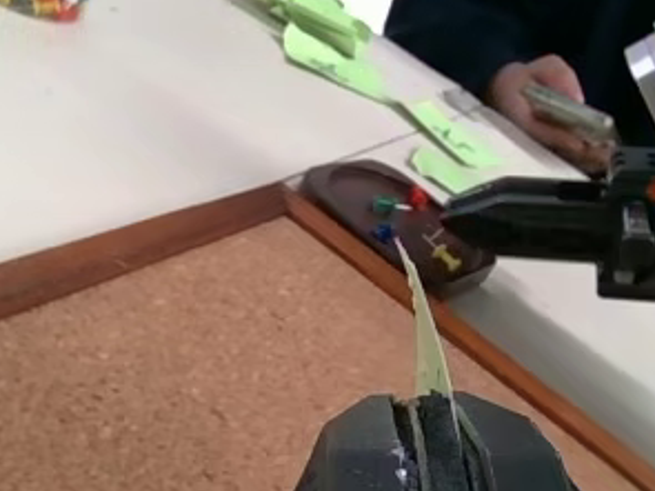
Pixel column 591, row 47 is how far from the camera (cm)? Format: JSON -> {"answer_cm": 84.7}
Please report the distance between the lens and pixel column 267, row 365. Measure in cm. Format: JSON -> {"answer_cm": 28.1}
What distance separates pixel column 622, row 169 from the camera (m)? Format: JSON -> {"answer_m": 0.368}
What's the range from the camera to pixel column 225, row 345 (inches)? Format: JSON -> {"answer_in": 11.0}
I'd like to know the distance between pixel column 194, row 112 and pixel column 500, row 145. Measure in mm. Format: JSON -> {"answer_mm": 313}
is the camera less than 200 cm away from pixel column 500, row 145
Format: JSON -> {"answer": true}
